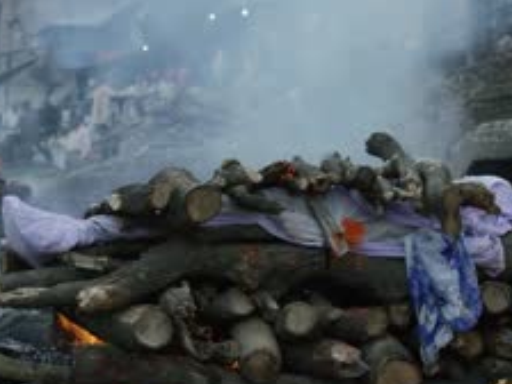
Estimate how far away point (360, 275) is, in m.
3.801
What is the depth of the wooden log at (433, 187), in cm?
389.6
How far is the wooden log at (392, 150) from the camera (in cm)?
453.7
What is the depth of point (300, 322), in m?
3.605
